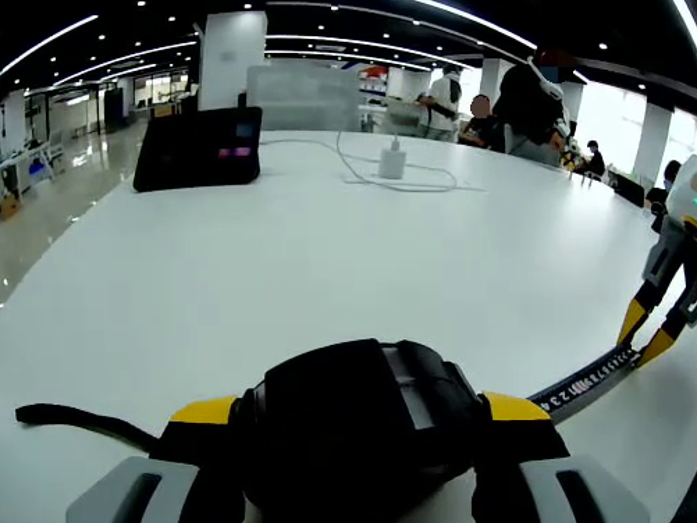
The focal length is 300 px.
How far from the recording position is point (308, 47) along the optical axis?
5.34 metres

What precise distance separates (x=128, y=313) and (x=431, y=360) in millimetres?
231

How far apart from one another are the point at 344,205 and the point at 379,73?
6420mm

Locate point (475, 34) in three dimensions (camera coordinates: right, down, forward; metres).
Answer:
(2.212, -4.184, 3.814)

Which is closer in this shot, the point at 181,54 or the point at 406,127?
the point at 406,127

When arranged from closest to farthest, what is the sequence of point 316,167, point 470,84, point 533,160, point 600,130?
point 316,167, point 533,160, point 600,130, point 470,84

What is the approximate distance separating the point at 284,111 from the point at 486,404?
119.2 centimetres

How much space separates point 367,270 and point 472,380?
13.8 centimetres

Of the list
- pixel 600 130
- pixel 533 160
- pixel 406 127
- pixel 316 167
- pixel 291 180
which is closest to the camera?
pixel 291 180

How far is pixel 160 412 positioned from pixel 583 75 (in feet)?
22.92

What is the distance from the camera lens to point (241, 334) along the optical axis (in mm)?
192

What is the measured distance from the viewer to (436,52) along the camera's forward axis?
5.28m

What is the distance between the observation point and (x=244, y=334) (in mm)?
192

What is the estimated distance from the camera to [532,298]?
0.26m

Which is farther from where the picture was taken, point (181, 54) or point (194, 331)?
point (181, 54)

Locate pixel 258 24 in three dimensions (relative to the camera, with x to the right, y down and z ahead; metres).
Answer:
(-1.578, -3.893, 3.525)

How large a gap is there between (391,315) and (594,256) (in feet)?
1.29

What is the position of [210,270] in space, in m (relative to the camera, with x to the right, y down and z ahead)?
(-0.126, 0.008, 0.249)

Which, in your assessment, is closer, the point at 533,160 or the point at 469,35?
the point at 533,160

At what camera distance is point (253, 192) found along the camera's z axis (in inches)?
16.62

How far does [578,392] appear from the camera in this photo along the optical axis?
141 millimetres

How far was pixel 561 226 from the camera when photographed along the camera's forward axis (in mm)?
454

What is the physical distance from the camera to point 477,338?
209 millimetres
